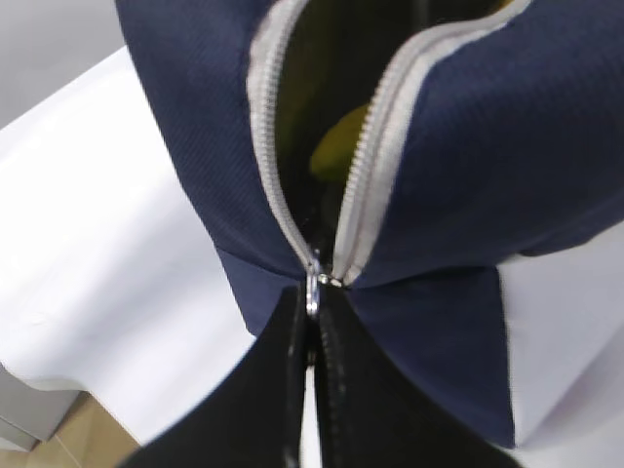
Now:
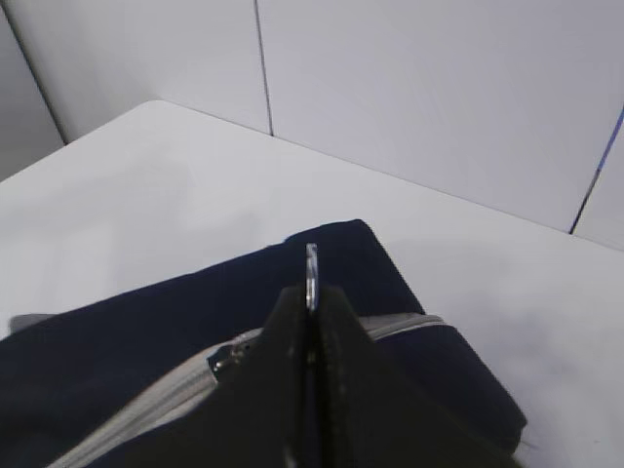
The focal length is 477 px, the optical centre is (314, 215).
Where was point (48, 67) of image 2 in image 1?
out of view
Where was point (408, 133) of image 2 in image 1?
out of view
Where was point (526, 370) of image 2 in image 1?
out of view
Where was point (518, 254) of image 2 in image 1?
out of view
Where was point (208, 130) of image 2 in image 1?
out of view
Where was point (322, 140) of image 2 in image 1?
out of view
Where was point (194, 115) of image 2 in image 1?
out of view
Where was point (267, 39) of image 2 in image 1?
out of view
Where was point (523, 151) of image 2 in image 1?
out of view
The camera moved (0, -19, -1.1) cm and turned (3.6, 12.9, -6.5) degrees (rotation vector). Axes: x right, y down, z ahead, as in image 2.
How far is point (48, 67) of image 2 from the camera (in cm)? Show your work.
Match in image 1: out of view, so can't triangulate
Depth: about 101.4 cm
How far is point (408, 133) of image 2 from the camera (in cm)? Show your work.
Match in image 1: out of view, so can't triangulate
Depth: about 56.2 cm
